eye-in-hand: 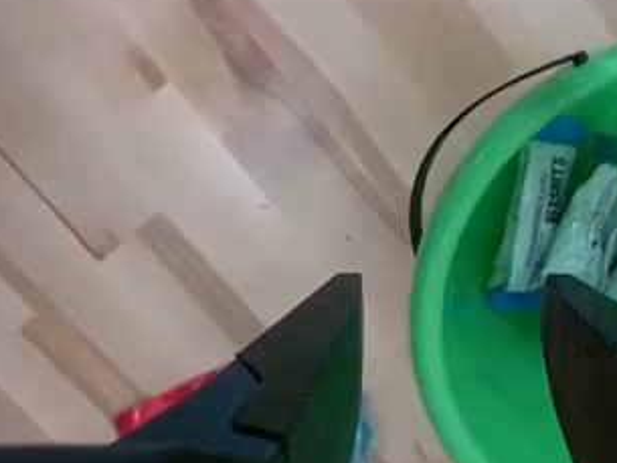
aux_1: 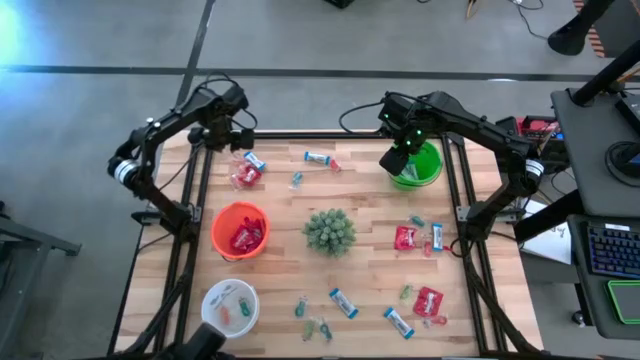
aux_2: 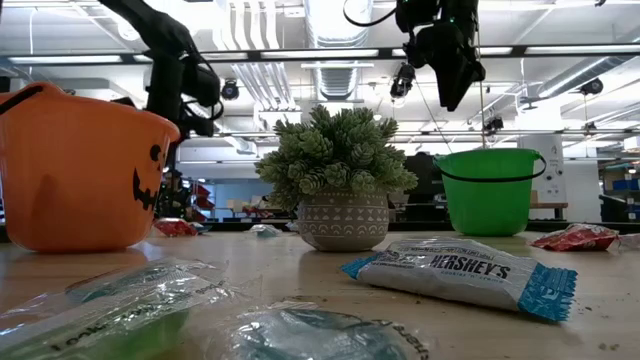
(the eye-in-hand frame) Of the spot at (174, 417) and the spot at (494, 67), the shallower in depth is the spot at (174, 417).
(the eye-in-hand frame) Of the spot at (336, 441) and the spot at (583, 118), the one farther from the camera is the spot at (583, 118).
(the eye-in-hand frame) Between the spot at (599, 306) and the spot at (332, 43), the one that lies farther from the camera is the spot at (332, 43).
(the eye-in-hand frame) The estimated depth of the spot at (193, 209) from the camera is 33.2 centimetres.
